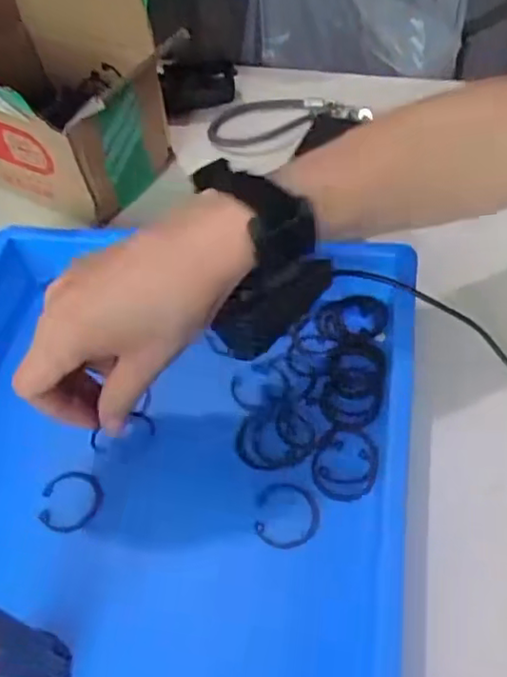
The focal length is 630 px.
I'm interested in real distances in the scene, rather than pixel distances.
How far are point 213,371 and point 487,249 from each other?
9.22 inches

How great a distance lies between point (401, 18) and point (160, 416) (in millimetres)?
489

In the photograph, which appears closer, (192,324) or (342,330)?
(192,324)

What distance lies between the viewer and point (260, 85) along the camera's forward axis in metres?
0.63

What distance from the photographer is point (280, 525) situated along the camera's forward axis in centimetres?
34.5

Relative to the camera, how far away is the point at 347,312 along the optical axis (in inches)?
16.86

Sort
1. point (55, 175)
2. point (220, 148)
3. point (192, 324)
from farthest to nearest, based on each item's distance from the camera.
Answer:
point (220, 148), point (55, 175), point (192, 324)

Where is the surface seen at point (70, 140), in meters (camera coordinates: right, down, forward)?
(-0.129, -0.139, 0.451)

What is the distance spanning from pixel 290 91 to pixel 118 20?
19.3cm

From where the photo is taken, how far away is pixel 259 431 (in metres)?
0.38

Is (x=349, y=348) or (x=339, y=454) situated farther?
(x=349, y=348)

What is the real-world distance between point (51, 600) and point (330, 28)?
56.8cm

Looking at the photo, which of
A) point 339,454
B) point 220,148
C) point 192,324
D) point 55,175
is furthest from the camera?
point 220,148

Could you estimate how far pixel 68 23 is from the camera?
1.702 ft

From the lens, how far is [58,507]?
1.180 ft

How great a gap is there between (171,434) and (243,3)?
445 mm

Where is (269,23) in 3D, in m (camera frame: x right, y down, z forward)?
(0.016, -0.306, 0.630)

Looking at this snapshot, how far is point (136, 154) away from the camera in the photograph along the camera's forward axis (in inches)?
20.63

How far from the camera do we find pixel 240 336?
0.34m

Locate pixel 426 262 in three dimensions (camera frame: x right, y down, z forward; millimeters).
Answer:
(134, -59, 495)

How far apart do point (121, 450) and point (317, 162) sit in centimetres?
19.8

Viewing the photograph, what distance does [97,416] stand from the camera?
33.2cm

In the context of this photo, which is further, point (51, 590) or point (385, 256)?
point (385, 256)
